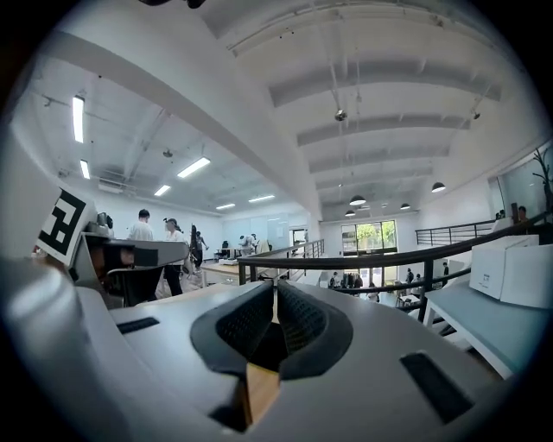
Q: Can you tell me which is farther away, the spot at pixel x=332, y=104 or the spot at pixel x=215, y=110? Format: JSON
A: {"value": "spot at pixel x=332, y=104"}
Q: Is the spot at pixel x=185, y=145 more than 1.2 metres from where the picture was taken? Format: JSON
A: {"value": true}
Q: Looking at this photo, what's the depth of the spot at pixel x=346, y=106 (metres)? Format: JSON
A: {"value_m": 2.06}
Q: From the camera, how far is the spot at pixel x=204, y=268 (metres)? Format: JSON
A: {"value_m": 1.84}
